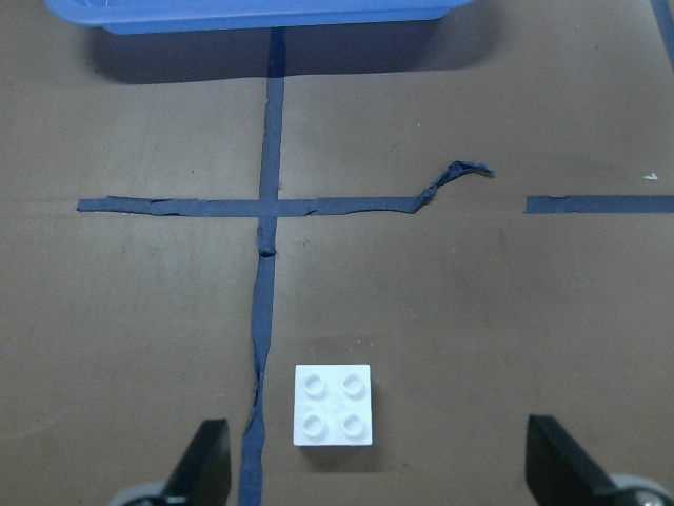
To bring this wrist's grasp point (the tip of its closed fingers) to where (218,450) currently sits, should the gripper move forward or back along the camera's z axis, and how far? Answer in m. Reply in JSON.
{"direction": "back", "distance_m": 0.028}

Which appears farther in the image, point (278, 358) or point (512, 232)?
point (512, 232)

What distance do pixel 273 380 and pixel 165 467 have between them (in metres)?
0.06

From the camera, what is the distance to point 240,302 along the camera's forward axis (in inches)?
9.41

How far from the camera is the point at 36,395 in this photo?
225mm

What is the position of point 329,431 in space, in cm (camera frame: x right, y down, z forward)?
(-0.4, 7.2, 19.8)

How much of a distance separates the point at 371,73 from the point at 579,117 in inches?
4.75

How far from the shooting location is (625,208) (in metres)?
0.25

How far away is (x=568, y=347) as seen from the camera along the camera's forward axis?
227 millimetres

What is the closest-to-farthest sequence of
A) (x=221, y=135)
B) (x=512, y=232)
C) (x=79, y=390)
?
(x=79, y=390)
(x=512, y=232)
(x=221, y=135)

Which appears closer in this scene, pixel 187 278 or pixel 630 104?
pixel 187 278

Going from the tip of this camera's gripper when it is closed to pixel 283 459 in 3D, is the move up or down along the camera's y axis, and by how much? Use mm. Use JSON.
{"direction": "down", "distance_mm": 32}

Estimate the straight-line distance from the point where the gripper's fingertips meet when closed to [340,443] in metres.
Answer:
0.04

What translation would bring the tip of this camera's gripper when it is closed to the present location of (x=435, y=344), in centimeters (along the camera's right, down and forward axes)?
(3.3, -1.5, 6.9)

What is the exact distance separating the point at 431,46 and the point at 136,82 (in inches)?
7.00

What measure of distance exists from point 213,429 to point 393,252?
13.6 cm

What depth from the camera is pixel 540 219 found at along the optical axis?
25.1cm

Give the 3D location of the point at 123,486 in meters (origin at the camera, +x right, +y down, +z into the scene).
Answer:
(-0.093, 0.100, 0.210)

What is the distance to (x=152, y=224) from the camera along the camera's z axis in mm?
256

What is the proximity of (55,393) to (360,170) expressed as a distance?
0.18m

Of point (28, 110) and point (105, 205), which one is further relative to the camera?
point (28, 110)

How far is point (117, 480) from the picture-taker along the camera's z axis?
0.21m

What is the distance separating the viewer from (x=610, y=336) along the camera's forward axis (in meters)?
0.23

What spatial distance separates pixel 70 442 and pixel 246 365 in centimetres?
8.4

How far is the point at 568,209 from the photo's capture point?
25.3 cm

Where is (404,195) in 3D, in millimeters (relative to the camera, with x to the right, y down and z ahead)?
(35, -30, 259)

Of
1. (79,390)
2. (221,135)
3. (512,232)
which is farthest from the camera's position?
(221,135)
